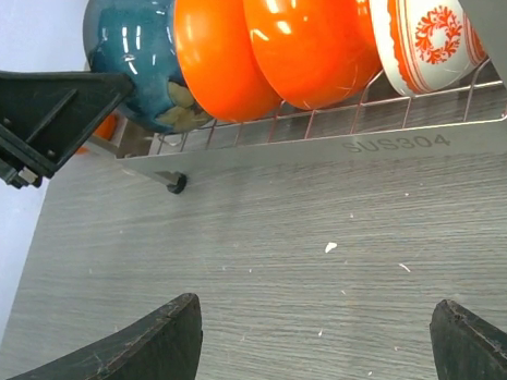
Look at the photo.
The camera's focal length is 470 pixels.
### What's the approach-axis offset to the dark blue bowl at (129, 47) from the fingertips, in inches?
about 9.3 in

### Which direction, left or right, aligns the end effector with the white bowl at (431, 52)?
right

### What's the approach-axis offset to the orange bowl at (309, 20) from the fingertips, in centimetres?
about 16.8 cm

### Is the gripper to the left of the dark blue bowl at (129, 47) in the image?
nope

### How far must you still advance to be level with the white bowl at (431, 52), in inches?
about 4.7 in

